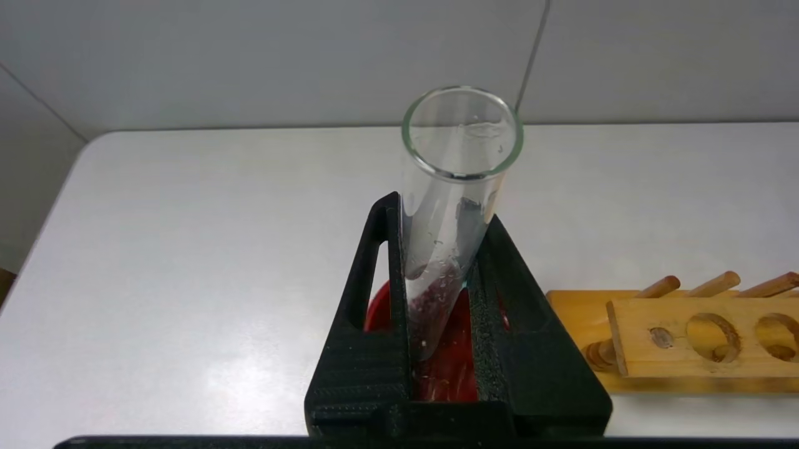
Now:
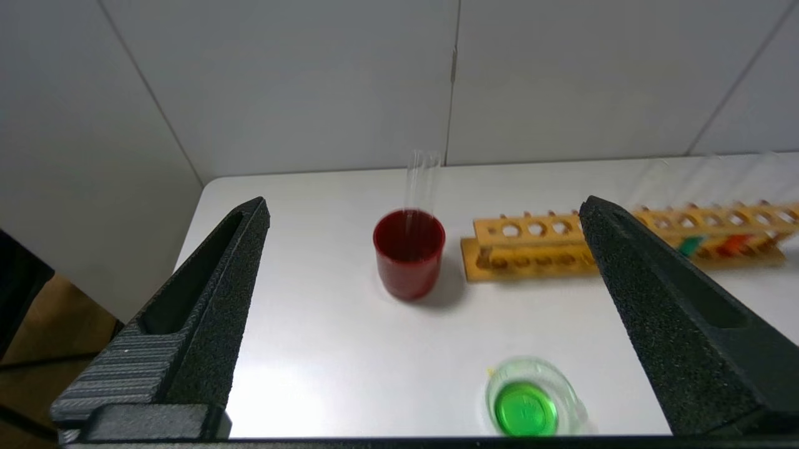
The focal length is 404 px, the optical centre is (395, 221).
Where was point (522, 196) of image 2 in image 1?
[663, 191]
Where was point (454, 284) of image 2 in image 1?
hidden
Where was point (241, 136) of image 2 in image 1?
[117, 55]
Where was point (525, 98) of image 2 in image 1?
out of view
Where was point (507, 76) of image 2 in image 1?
out of view
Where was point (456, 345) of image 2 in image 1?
out of view
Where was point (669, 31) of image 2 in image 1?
out of view
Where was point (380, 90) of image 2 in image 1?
out of view
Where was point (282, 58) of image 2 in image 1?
out of view
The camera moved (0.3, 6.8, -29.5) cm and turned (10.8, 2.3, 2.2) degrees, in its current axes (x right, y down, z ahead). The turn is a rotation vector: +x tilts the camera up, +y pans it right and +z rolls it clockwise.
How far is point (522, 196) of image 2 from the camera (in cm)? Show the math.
Same point in image 1: (663, 191)
Lens distortion: small
Without the rotation = (663, 191) rotated by (-10.8, -2.3, -2.2) degrees = (641, 257)
Disparity in x = 641 - 522 = 119 px
Pixels from centre = 641 - 395 = 246 px
Depth = (focal length * move right - pixels from centre * move ahead) / disparity = (404 * 0.3 - 246 * (-29.5)) / 119 = (121.2 - (-7257)) / 119 = 7378.2 / 119 = 62.0 cm
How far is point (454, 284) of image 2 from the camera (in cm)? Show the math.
Same point in image 1: hidden, so can't triangulate
Estimated depth: about 52.6 cm
